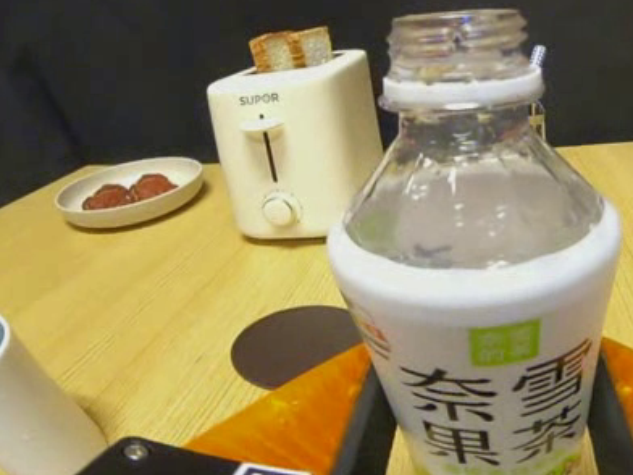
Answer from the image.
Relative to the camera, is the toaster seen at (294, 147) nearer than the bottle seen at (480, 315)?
nope
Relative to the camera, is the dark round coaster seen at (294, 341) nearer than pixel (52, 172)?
yep
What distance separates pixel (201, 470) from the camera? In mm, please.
92mm
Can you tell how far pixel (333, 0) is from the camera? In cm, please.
61.4cm
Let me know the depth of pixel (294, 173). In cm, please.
43.4cm
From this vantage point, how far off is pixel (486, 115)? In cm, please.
8.9cm
